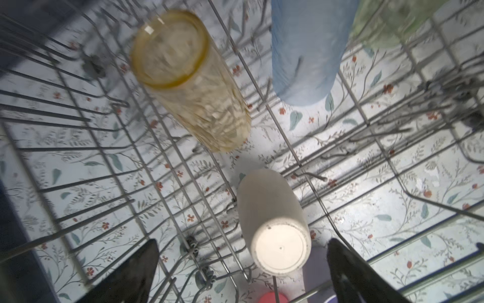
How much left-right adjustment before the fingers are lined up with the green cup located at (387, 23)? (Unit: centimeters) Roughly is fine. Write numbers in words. Right by seventeen centimetres
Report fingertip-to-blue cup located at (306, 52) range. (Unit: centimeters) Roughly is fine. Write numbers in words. Sixteen centimetres
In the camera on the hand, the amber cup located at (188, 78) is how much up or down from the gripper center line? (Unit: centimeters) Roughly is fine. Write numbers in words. Up by eight centimetres
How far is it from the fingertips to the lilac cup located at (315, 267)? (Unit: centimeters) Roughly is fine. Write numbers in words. Nineteen centimetres
